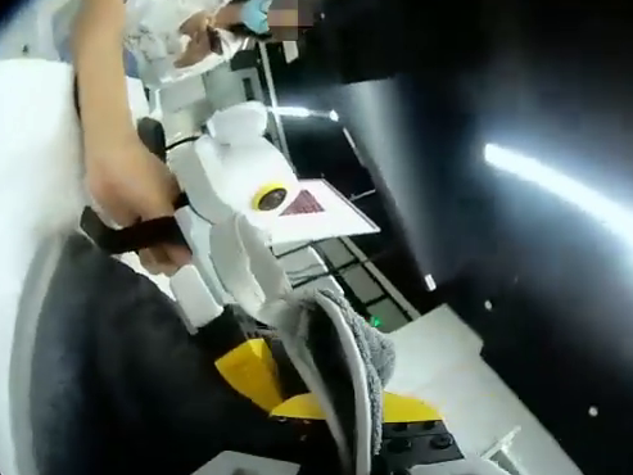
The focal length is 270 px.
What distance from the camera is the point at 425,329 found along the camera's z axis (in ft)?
8.729

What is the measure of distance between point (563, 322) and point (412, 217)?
7.005ft

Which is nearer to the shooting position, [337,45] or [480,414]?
[480,414]

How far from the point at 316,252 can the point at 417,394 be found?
11.126 ft

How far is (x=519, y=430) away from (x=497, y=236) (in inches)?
102.14

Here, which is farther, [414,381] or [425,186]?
[414,381]

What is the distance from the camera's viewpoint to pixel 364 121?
65.8cm

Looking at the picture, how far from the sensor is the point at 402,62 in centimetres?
229.4

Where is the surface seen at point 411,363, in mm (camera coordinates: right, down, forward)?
(930, 1253, 2373)

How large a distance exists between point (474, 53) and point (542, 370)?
2914 millimetres

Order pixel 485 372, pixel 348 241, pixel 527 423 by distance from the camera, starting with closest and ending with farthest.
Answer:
pixel 527 423
pixel 485 372
pixel 348 241

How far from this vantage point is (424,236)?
1.825 ft

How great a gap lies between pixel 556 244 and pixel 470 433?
190.6cm

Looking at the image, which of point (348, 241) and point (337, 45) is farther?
point (348, 241)

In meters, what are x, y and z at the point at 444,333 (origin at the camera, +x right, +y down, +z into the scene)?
(1.379, 1.022, 2.571)

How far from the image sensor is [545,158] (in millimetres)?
1357

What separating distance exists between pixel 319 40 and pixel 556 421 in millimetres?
5894

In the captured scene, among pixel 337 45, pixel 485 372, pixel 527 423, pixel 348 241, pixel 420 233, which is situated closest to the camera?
pixel 420 233

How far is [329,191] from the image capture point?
0.738 meters

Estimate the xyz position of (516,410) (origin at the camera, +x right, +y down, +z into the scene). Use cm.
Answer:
(199.0, 171.2, 175.9)

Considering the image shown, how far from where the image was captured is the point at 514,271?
1937mm

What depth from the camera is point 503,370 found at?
2.188 m

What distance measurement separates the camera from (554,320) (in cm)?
155.9
